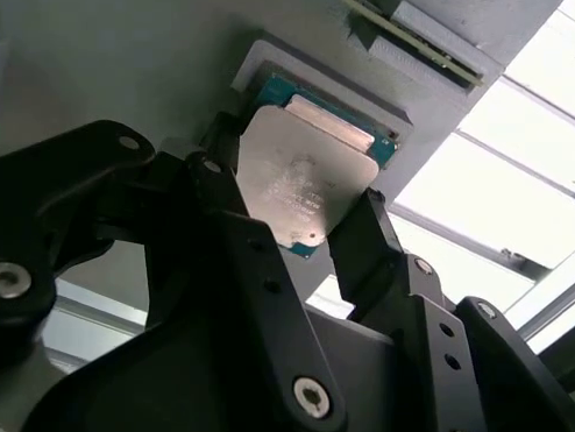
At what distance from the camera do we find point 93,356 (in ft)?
0.768

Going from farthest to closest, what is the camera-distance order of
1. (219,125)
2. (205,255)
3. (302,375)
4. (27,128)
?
(27,128)
(219,125)
(205,255)
(302,375)

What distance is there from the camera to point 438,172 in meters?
0.177

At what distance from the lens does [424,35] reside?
118mm

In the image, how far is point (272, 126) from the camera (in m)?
0.131

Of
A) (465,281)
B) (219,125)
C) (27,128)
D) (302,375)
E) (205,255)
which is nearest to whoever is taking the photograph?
(302,375)

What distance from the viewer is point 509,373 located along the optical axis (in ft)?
0.327

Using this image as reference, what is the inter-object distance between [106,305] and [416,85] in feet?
0.539

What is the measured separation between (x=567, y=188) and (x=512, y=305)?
0.063 metres

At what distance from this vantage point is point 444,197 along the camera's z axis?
18.4 cm

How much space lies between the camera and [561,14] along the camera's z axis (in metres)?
0.146

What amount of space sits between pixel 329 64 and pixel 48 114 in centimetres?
9.6

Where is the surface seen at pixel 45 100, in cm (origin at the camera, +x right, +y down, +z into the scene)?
(-8.1, -3.9, 14.8)

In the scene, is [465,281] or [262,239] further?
[465,281]

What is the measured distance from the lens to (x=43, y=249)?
67 mm

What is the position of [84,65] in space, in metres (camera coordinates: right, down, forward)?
(-0.065, -0.048, 0.142)

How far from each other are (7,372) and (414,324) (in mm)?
71

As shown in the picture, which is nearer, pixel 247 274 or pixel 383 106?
pixel 247 274

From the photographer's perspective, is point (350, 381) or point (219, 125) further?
point (219, 125)

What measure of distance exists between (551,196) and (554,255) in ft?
0.104

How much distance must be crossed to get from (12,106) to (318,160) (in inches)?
4.14

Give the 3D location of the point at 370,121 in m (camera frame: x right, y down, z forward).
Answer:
(0.026, -0.030, 0.144)

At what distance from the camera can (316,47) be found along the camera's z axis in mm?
142
